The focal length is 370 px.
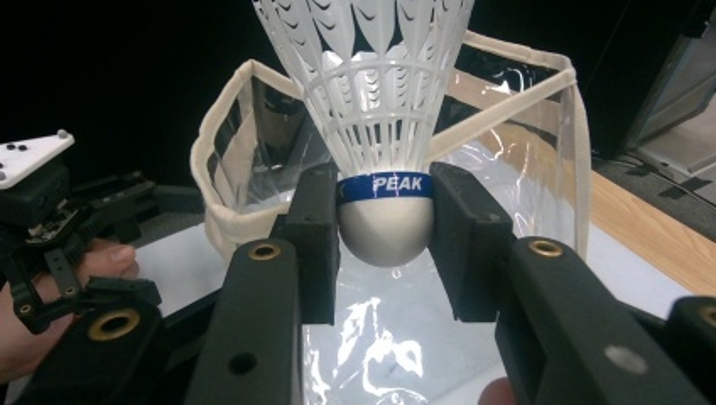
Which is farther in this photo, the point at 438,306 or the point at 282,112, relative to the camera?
the point at 438,306

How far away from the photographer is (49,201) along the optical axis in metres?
0.255

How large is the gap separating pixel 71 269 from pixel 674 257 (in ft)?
1.737

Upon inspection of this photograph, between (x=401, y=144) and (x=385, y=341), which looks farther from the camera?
(x=385, y=341)

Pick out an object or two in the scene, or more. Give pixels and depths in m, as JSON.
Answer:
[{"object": "white feather shuttlecock", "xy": [380, 127], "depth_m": 0.100}]

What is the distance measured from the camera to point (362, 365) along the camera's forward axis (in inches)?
11.68

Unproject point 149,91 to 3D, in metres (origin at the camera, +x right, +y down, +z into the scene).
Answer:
(-0.388, -0.206, 0.681)

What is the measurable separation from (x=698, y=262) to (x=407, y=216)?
1.395 ft

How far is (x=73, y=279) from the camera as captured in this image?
0.764 feet

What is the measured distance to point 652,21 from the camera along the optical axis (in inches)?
43.24

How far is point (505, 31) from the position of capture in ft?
3.545

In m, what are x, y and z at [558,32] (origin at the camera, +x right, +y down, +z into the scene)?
(0.609, -0.514, 1.105)

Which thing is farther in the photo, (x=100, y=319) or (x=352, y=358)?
(x=352, y=358)

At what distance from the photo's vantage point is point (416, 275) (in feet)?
1.163

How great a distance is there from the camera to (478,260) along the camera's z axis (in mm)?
81

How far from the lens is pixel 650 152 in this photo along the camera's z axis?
1.461 meters

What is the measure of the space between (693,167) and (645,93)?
1.282ft

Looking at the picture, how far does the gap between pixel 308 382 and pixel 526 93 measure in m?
0.258
